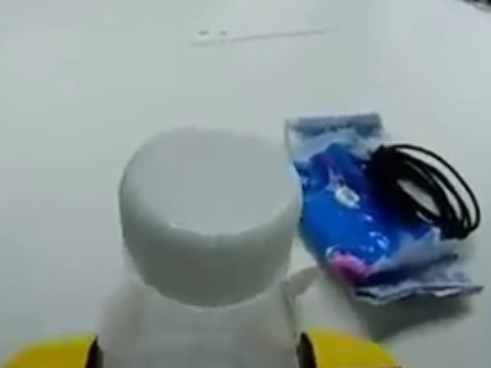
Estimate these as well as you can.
Please give distance of the white lid at (210, 197) from the blue plastic packet at (389, 257). -> About 21.7 centimeters apart.
Can the hand, opened 1.3 centimeters, get around the white lid? -> no
What depth would a depth sensor at the camera report for the blue plastic packet? -> Looks like 23.5 centimeters.
